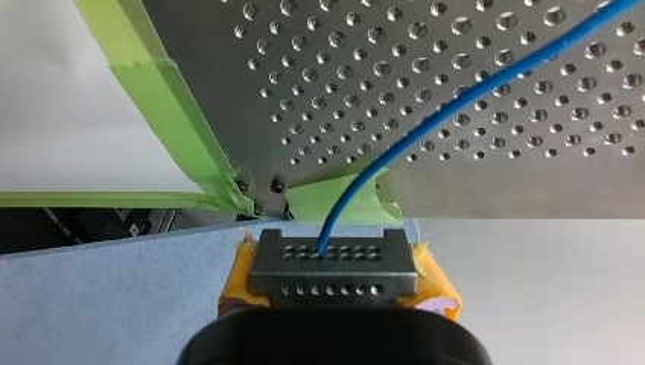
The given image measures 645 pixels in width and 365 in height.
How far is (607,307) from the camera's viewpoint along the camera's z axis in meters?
0.429

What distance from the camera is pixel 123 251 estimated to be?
1.330 feet

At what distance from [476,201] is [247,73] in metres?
0.177

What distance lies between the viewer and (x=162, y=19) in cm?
24.3

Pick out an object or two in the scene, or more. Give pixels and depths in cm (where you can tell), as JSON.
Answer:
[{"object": "blue cable", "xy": [428, 122]}, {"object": "blue-grey sheet", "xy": [114, 303], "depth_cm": 45.6}]

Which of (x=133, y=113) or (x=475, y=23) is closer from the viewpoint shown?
(x=475, y=23)

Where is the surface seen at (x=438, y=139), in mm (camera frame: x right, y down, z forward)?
(69, -34, 278)

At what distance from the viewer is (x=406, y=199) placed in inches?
13.07

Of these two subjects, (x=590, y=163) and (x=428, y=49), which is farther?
(x=590, y=163)

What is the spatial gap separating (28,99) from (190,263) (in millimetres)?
181

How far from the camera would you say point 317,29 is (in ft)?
0.760

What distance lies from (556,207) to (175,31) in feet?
0.862

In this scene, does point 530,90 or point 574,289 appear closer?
point 530,90

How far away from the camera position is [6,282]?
0.432 meters

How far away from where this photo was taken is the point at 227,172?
342 millimetres

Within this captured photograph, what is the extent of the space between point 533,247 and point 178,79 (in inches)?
11.32

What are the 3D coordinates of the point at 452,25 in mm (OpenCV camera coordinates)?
(61, -81, 218)

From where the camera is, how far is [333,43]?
0.237 m
